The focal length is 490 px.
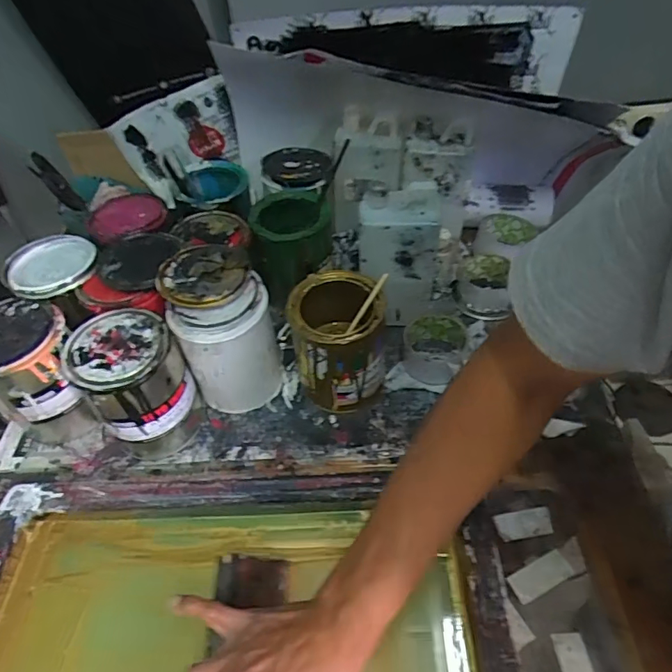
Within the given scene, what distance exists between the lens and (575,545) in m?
0.50

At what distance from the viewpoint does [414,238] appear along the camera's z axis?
56.6 cm

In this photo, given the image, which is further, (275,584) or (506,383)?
(275,584)

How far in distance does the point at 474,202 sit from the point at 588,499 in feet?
1.50

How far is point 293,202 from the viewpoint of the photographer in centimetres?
69.0

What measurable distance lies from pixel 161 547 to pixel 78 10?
732 mm

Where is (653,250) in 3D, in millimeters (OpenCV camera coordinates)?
(158, -43, 245)

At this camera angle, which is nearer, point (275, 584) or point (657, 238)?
point (657, 238)

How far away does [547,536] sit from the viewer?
51.0 cm

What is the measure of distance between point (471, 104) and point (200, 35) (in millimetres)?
397

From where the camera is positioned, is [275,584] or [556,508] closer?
[275,584]

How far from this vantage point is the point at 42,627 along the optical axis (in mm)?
473

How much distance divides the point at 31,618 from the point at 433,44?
81.3cm

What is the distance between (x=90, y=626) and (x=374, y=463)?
0.32m

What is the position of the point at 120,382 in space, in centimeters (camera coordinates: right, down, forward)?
(-21.2, 4.5, 48.5)

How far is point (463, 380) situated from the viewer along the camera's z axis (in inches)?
15.16

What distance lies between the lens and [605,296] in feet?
0.90

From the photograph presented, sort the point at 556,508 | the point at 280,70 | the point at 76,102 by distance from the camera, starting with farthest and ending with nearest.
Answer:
1. the point at 76,102
2. the point at 280,70
3. the point at 556,508

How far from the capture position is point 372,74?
57.8 cm

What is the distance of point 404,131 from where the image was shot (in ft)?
2.27

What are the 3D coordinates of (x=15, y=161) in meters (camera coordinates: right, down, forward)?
(-0.549, -0.300, 0.846)

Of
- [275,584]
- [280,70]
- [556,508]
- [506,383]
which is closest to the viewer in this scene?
[506,383]

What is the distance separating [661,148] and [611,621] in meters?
0.42
